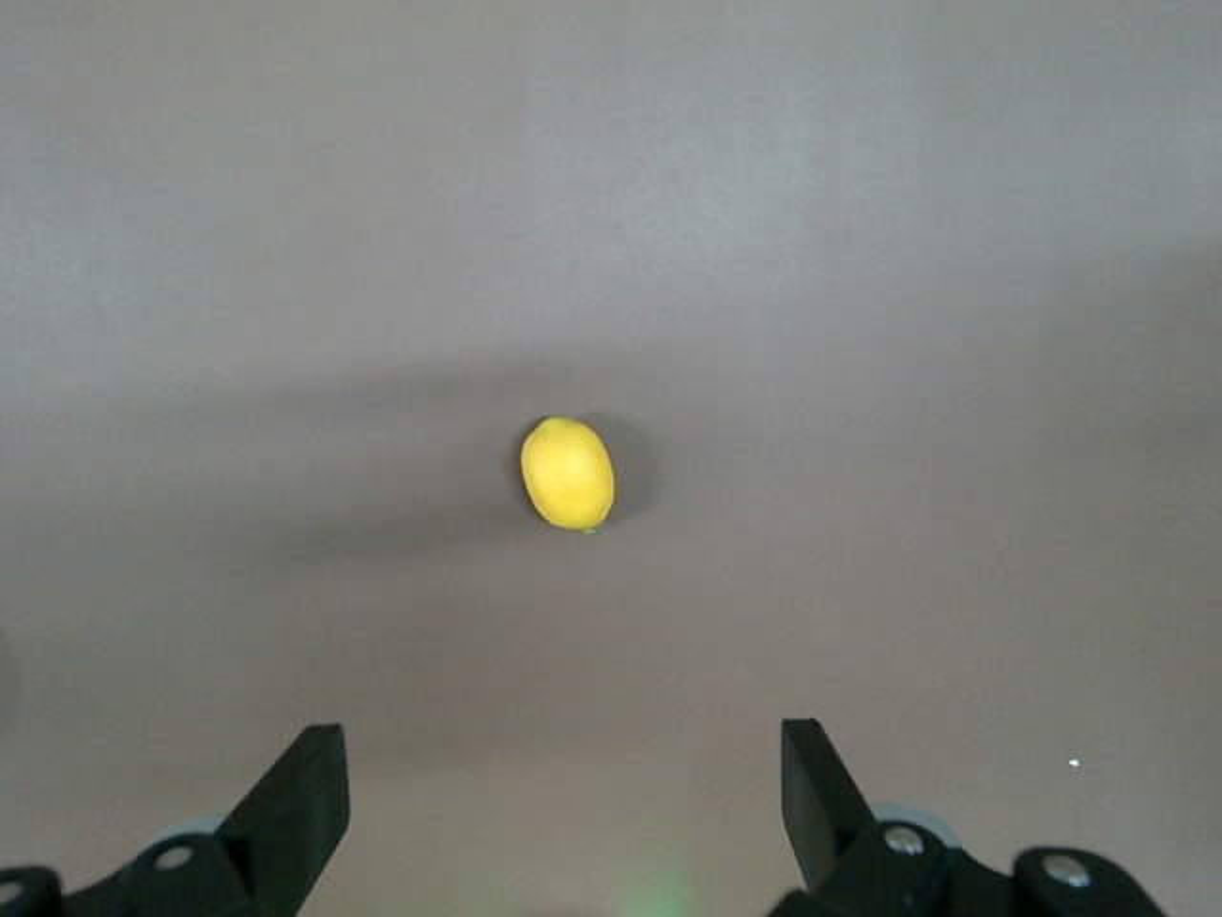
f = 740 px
<question>Not the length, the width: how wide is the lemon (centimetres)? A rough figure will do. Tell me briefly.</question>
<answer>The lemon: about 6 cm.</answer>
